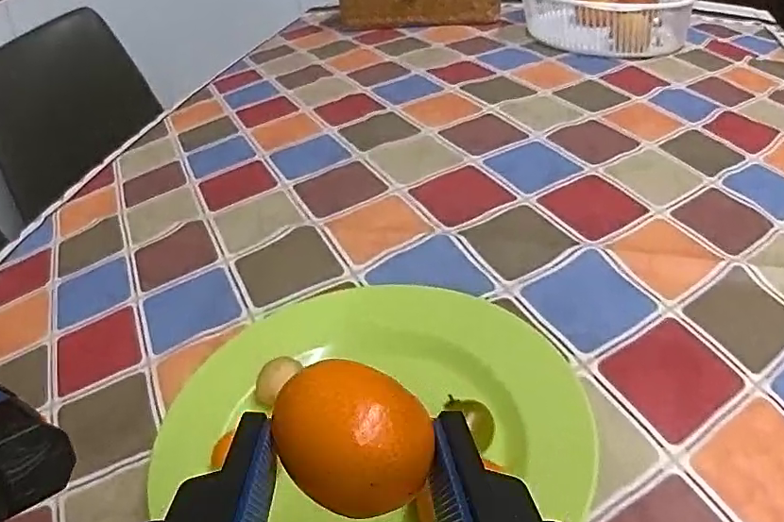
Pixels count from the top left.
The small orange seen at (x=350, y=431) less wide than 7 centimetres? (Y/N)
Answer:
Y
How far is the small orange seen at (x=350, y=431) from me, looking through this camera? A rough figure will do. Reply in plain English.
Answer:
Seen from the camera, the small orange seen at (x=350, y=431) lies at a depth of 11 centimetres.
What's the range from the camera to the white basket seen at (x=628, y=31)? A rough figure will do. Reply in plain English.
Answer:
The depth of the white basket seen at (x=628, y=31) is 61 centimetres.
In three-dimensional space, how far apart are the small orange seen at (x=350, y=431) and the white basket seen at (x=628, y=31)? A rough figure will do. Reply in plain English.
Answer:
The white basket seen at (x=628, y=31) lies at a distance from the small orange seen at (x=350, y=431) of about 69 centimetres.
